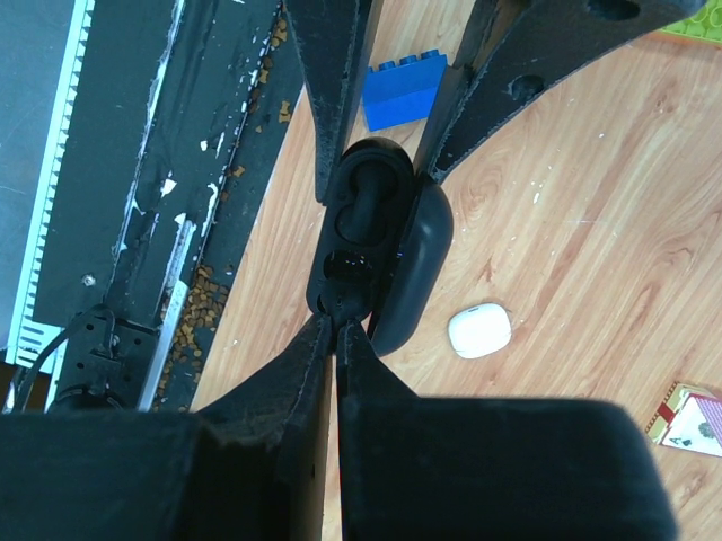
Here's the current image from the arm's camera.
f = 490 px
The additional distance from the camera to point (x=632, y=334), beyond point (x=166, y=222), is 8 cm.
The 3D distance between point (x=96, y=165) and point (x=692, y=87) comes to 47 cm.
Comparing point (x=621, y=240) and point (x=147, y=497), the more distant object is point (x=621, y=240).
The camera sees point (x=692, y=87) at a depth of 39 cm.
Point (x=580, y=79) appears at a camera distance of 38 cm.
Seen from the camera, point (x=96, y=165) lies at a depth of 36 cm.
